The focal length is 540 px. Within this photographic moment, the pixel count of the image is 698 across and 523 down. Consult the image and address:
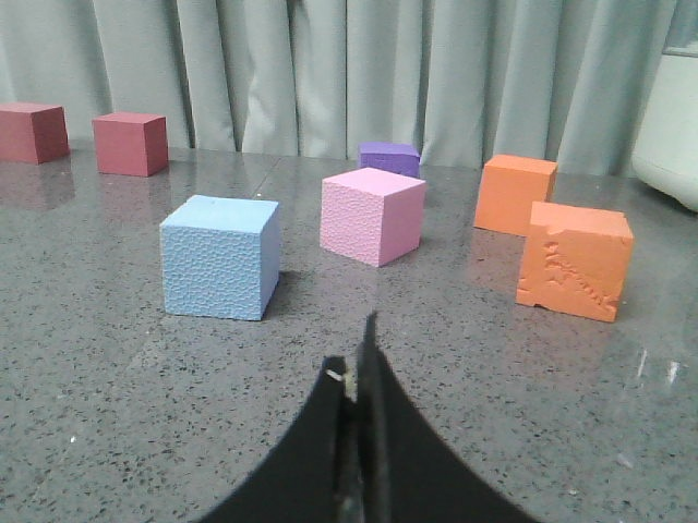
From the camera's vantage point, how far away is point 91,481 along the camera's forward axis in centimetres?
21.3

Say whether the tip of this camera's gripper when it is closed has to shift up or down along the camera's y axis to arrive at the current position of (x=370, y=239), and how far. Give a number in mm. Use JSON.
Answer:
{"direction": "up", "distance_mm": 39}

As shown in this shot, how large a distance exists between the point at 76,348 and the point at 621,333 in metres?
0.326

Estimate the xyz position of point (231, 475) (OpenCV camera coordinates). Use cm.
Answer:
(-4.6, 9.2, 21.9)

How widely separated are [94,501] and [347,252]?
265 mm

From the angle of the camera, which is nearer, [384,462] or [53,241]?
[384,462]

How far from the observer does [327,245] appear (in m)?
0.444

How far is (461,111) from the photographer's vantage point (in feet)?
2.382

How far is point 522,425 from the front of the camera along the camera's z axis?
258 millimetres

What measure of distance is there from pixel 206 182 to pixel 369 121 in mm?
250

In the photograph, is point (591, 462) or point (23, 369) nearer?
point (591, 462)

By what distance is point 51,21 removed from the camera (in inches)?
28.00

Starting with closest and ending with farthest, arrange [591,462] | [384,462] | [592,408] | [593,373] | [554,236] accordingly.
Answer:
[384,462] → [591,462] → [592,408] → [593,373] → [554,236]

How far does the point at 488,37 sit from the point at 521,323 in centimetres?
47.6

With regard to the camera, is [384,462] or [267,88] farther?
[267,88]

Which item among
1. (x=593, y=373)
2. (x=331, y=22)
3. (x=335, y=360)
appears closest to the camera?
(x=335, y=360)

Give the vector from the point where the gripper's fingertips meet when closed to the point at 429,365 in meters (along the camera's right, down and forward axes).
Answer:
(0.043, 0.033, 0.182)

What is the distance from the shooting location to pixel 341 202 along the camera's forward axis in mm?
422

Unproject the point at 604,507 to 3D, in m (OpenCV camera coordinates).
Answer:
(0.103, 0.103, 0.215)

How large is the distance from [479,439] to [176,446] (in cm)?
13.5

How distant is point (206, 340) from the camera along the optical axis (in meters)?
0.311

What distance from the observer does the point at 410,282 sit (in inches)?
15.59

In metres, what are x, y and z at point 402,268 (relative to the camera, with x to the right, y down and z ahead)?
(0.045, 0.015, 0.420)

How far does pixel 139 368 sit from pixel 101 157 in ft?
1.325

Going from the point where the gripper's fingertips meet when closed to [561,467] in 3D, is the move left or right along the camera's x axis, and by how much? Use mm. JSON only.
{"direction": "right", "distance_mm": 90}

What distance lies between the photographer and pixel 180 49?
0.724 m

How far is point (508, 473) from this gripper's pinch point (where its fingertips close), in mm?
145
